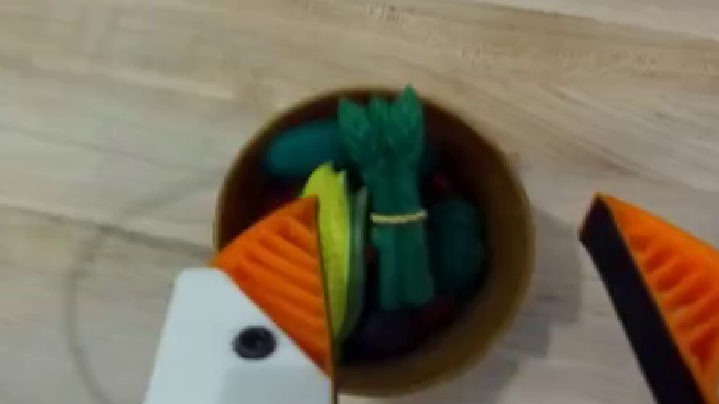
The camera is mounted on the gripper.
(1) Find the distance between the bucket located at (508, 247) and point (573, 165). Report lengths in meters. No need to be exact. Format: JSON
Solution: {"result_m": 0.12}
(2) Find the distance between point (288, 113) and the vegetable located at (393, 195). Report lengths in meters. No need to be exact. Format: JSON
Solution: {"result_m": 0.07}
(3) Find the distance between point (591, 16) and point (79, 157). Report lengths in meters. No need to be exact. Format: JSON
Solution: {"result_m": 0.35}
